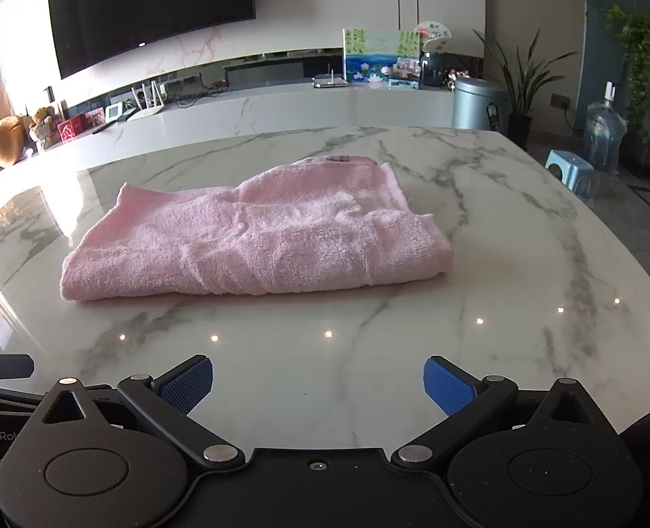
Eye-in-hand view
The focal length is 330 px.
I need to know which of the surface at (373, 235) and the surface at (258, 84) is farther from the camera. surface at (258, 84)
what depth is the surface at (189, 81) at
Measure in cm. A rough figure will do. 151
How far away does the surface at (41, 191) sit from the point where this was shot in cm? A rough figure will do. 53
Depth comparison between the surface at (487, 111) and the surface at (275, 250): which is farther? surface at (487, 111)
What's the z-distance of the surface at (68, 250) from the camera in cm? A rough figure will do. 33
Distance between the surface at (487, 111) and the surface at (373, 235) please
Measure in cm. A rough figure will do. 132
